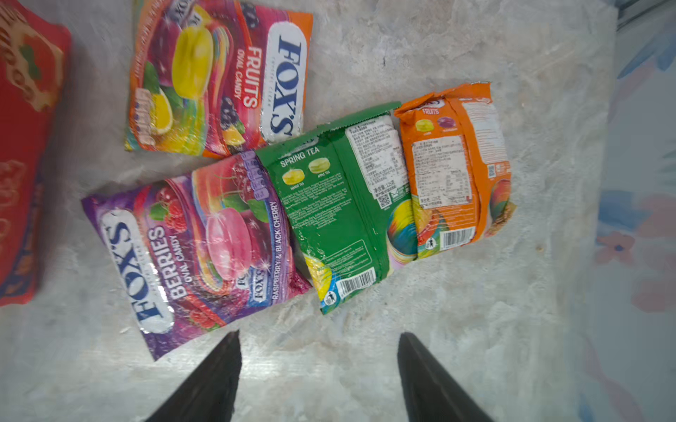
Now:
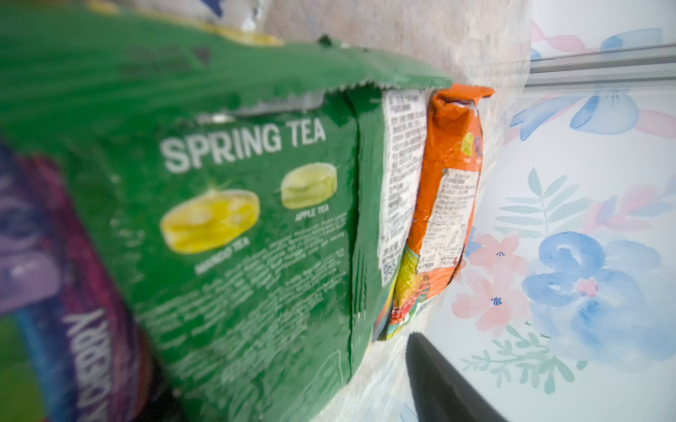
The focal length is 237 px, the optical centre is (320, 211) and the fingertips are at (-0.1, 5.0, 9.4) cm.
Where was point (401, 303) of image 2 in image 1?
[420, 229]
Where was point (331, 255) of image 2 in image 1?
[339, 190]
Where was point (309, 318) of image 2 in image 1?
[335, 216]
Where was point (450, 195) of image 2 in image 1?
[422, 155]
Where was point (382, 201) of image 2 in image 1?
[360, 166]
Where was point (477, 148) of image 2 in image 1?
[442, 123]
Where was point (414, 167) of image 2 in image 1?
[380, 149]
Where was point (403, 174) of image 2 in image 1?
[370, 153]
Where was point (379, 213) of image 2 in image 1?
[360, 172]
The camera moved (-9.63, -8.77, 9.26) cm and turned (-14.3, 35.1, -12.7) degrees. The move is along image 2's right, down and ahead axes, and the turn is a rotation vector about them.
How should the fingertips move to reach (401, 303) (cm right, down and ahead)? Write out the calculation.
Same point in image 1: (420, 229)
Lens distortion: small
With the camera's turn undone = (420, 229) rotated by (14.3, -35.1, 12.7) degrees = (270, 173)
Shift in x = 270 - 401 = -131 px
Pixels from centre = 270 - 320 = -50 px
Depth = (focal length * move right - pixels from centre * move ahead) / shift = (237 * (-9.63) - (-50) * 9.26) / (-131) = (-2282.31 - (-463)) / (-131) = -1819.31 / (-131) = 13.9 cm
Right of the camera: about 4.8 cm
Down from the camera: about 5.1 cm
From the fingertips = (right, down, depth) - fingertips = (4.8, 5.1, 13.9) - (-0.1, 5.0, 9.4) = (4.9, 0.1, 4.5) cm
Is that point where the fingertips would close? no
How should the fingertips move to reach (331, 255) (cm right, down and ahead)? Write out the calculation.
Same point in image 1: (339, 190)
Lens distortion: small
With the camera's turn undone = (339, 190) rotated by (14.3, -35.1, 12.7) degrees = (191, 105)
Shift in y = 105 - 255 = -150 px
Pixels from centre = 105 - 211 = -106 px
Depth = (focal length * move down - pixels from centre * move ahead) / shift = (237 * (-8.77) - (-106) * 9.26) / (-150) = (-2078.49 - (-981.56)) / (-150) = -1096.93 / (-150) = 7.3 cm
Right of the camera = (x - centre x) * depth / focal length = (331 - 320) * 7.3 / 237 = 0.3 cm
Down from the camera = (y - centre y) * depth / focal length = (255 - 211) * 7.3 / 237 = 1.4 cm
From the fingertips = (right, down, depth) - fingertips = (0.3, 1.4, 7.3) - (-0.1, 5.0, 9.4) = (0.4, -3.6, -2.1) cm
Is that point where the fingertips would close? no
